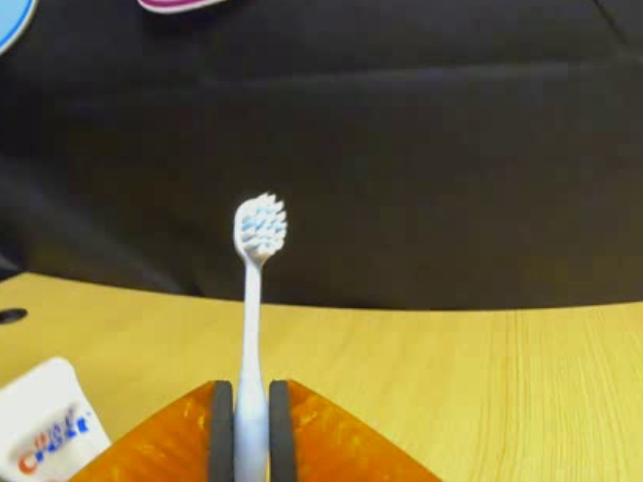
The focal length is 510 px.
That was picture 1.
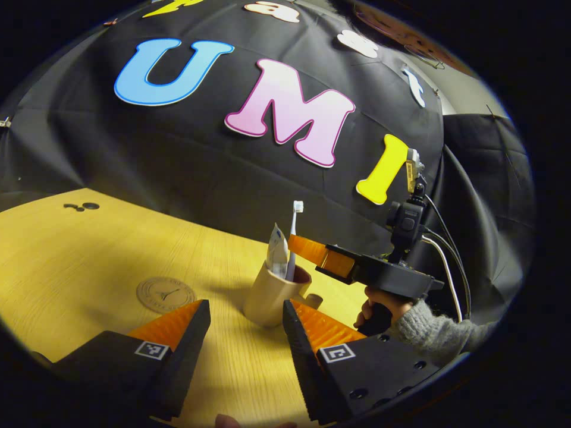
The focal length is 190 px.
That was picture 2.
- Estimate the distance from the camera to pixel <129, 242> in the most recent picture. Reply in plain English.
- The z-distance from the camera to pixel <129, 242> in the most recent picture is 28.9 cm.
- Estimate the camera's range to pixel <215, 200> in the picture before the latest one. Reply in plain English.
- The distance from the camera to pixel <215, 200> in the picture before the latest one is 46.5 cm.
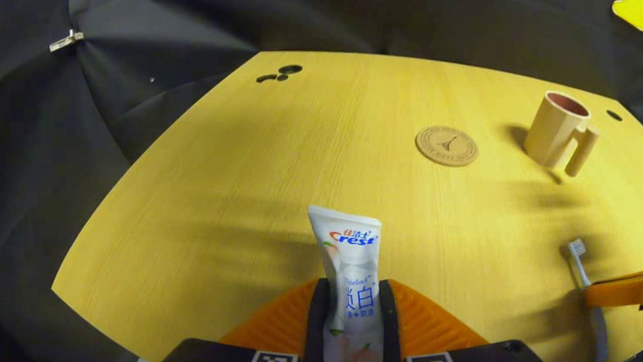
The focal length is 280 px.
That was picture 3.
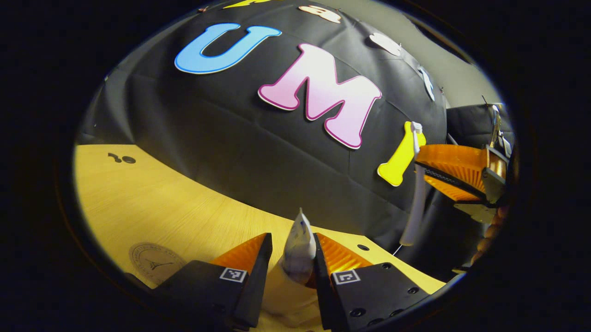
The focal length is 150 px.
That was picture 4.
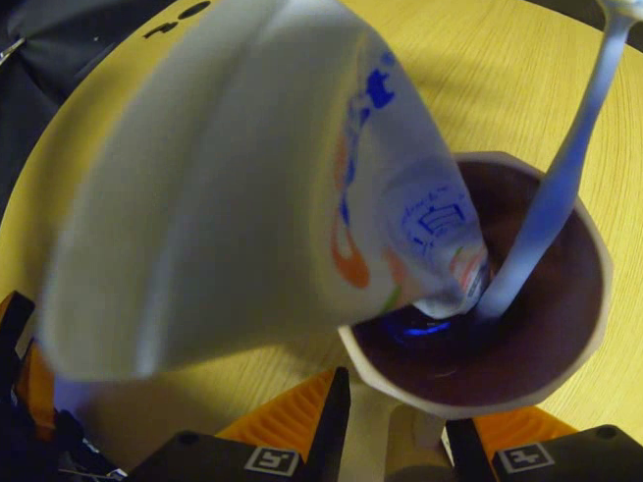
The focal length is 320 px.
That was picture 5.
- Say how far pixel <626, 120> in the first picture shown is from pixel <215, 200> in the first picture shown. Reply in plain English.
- Taking depth into account, pixel <626, 120> in the first picture shown and pixel <215, 200> in the first picture shown are 36.7 cm apart.
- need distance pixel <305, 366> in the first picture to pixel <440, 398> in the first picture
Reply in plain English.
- From pixel <305, 366> in the first picture to pixel <440, 398> in the first picture it is 12.0 cm.
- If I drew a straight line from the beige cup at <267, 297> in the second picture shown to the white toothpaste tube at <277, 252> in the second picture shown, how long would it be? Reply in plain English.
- A straight line from the beige cup at <267, 297> in the second picture shown to the white toothpaste tube at <277, 252> in the second picture shown would be 7.3 cm long.
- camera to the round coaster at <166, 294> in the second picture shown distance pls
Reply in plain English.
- Relative to the camera, the round coaster at <166, 294> in the second picture shown sits at a depth of 21.4 cm.
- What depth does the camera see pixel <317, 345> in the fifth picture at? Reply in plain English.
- Looking through the camera, pixel <317, 345> in the fifth picture is about 16.8 cm away.
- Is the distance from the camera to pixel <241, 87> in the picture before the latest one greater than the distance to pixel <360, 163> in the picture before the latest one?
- no
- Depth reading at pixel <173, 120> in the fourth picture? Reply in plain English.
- The camera sees pixel <173, 120> in the fourth picture at a depth of 32.9 cm.
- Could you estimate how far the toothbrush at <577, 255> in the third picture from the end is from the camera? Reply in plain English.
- Seen from the camera, the toothbrush at <577, 255> in the third picture from the end lies at a depth of 20.4 cm.
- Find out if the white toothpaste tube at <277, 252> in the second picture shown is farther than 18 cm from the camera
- yes
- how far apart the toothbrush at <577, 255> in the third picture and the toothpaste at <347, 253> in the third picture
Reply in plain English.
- The distance of the toothbrush at <577, 255> in the third picture from the toothpaste at <347, 253> in the third picture is about 28.7 cm.
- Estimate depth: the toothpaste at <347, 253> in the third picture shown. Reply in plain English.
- From where the picture was taken, the toothpaste at <347, 253> in the third picture shown is about 13.8 cm away.
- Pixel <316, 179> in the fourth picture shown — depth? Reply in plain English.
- Pixel <316, 179> in the fourth picture shown is at a depth of 46.8 cm.
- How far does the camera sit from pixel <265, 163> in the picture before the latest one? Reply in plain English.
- Pixel <265, 163> in the picture before the latest one sits 43.2 cm from the camera.
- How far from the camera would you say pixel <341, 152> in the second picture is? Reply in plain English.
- Along the camera's viewing axis, pixel <341, 152> in the second picture is 59.0 cm out.
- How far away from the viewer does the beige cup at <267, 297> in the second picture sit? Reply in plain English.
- The distance between the camera and the beige cup at <267, 297> in the second picture comes out to 23.7 cm.
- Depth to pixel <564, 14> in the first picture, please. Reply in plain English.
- The estimated depth of pixel <564, 14> in the first picture from the camera is 29.0 cm.
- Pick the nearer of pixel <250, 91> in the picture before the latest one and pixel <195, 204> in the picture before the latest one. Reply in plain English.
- The nearer to the camera, of pixel <250, 91> in the picture before the latest one and pixel <195, 204> in the picture before the latest one, is pixel <195, 204> in the picture before the latest one.
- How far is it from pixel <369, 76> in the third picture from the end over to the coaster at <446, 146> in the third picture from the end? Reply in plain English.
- distance from pixel <369, 76> in the third picture from the end to the coaster at <446, 146> in the third picture from the end is roughly 29.2 cm
